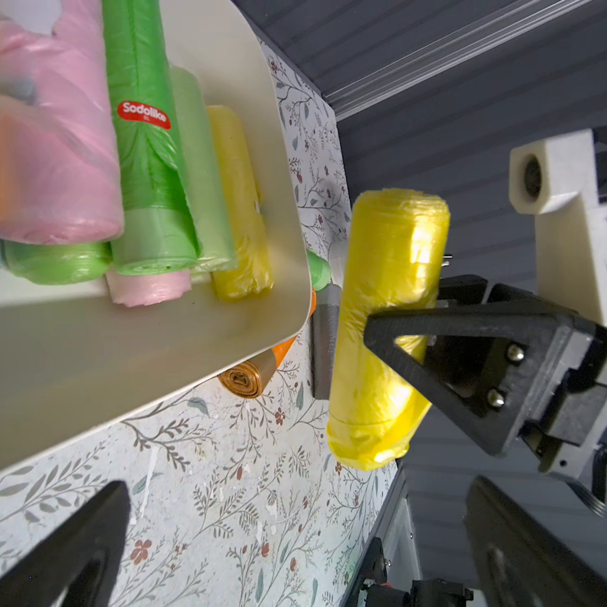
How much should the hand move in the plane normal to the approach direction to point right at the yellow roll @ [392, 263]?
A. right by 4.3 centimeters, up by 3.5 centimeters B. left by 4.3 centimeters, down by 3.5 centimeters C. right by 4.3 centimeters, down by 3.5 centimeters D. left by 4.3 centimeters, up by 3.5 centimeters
A
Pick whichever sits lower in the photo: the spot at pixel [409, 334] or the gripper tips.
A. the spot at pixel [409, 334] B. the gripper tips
B
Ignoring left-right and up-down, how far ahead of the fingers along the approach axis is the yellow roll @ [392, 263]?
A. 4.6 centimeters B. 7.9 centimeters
B
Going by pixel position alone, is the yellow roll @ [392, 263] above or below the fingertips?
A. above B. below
A
